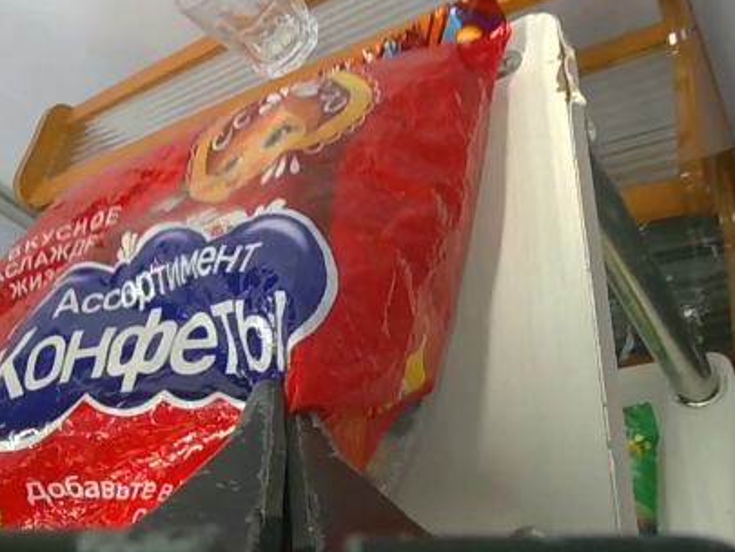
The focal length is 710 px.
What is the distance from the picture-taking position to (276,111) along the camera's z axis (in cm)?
22.0

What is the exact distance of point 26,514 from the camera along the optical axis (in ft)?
0.529

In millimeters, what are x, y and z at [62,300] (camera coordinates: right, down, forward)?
(-88, 7, 198)

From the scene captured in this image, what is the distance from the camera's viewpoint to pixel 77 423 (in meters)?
0.165

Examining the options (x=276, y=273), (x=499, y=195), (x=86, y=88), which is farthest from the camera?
(x=86, y=88)

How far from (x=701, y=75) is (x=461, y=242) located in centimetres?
33.5

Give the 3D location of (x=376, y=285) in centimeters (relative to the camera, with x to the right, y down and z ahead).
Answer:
(0.2, 0.2, 15.6)

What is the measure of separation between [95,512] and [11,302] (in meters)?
0.096

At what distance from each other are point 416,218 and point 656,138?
313 millimetres

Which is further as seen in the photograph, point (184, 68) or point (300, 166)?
point (184, 68)

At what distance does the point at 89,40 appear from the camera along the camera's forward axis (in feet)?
2.055

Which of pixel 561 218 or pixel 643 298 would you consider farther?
pixel 643 298

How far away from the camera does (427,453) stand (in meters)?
0.186

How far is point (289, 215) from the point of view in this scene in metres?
0.170

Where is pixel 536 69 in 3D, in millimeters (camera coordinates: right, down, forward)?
(53, -66, 237)

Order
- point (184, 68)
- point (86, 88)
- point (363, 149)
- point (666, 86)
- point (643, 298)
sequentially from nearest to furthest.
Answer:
point (363, 149)
point (643, 298)
point (666, 86)
point (184, 68)
point (86, 88)

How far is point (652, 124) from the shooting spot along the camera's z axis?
44.5 cm

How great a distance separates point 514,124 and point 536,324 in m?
0.072

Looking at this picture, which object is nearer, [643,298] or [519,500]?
[519,500]

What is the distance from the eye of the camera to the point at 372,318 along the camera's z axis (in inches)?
5.94

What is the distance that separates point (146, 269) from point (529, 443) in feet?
0.357

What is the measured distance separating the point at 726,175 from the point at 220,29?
343mm

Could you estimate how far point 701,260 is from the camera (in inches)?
21.39
